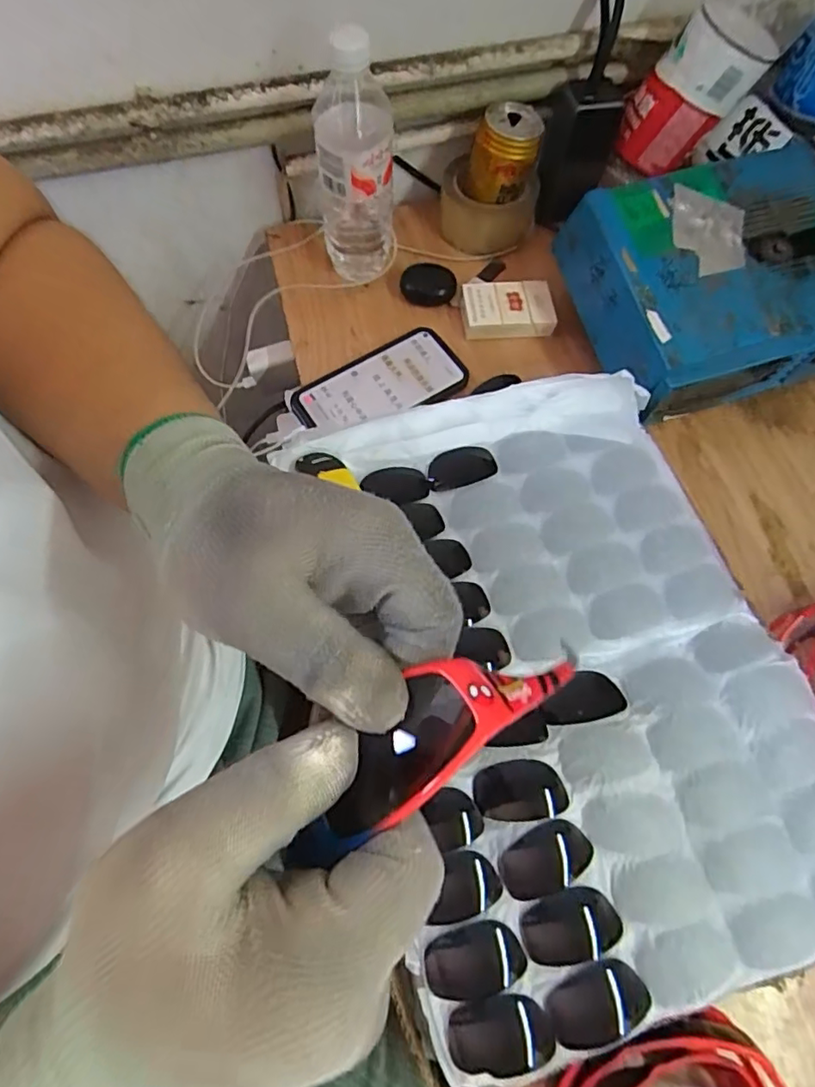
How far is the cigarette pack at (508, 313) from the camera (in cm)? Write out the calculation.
Edge pixels: (461, 310), (555, 308)
True size parallel to the image plane ~ 9.6 cm
Apparent size = sqrt((555 - 461)**2 + (310 - 308)**2) = 94 px
Focal length ~ 570 px
Depth = focal length * true size / apparent size = 570 * 9.6 / 94 = 58.2 cm
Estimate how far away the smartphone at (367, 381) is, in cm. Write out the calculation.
Edge pixels: (300, 424), (455, 354)
True size parallel to the image plane ~ 16.3 cm
Apparent size = sqrt((455 - 300)**2 + (424 - 354)**2) = 170 px
Depth = focal length * true size / apparent size = 570 * 16.3 / 170 = 54.7 cm
